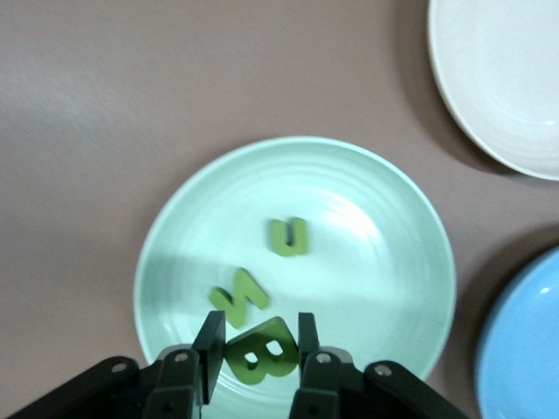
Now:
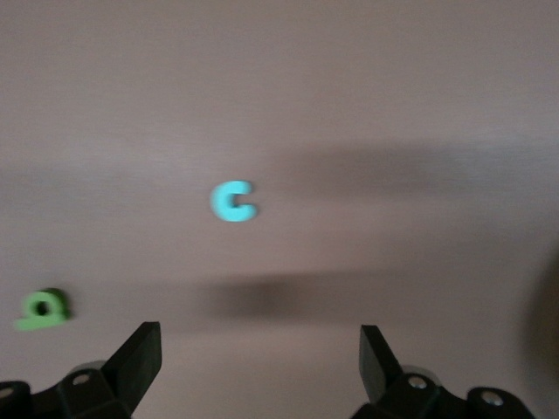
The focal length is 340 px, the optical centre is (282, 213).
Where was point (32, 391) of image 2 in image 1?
on the gripper
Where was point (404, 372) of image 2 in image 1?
on the gripper
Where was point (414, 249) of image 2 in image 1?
[43, 122]
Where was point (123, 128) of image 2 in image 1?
out of view
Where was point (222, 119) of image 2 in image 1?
out of view
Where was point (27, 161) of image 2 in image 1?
out of view
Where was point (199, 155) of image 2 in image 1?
out of view
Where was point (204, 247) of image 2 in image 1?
out of view
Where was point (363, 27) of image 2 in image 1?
out of view
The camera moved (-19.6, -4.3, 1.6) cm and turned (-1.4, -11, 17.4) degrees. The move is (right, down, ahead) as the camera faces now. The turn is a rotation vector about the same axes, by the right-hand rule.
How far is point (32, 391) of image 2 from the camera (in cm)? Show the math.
In image 1: it moves with the camera, so can't triangulate
Depth by eye ≈ 23.4 cm
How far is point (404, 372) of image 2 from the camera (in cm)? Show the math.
In image 1: it moves with the camera, so can't triangulate
Depth by eye ≈ 11.5 cm
